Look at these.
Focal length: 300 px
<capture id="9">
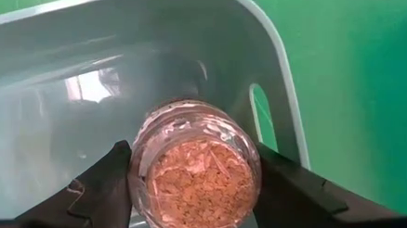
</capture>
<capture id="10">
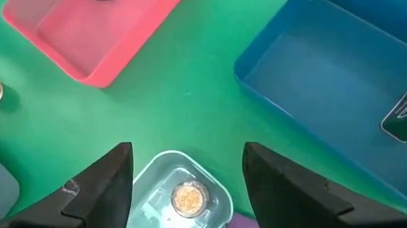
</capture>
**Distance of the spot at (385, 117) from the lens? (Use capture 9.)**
165 mm.

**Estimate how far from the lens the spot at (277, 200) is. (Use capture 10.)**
85 mm.

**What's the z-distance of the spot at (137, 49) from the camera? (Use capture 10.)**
421 mm.

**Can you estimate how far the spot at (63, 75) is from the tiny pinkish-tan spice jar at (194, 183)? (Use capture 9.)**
84 mm.

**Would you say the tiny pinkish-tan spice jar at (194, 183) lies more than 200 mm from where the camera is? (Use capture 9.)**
No.

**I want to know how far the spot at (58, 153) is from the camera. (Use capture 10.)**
412 mm.

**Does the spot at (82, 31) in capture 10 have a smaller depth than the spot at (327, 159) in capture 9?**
No.

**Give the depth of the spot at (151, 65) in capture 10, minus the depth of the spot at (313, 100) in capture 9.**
271 mm.

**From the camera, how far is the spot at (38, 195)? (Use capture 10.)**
402 mm.

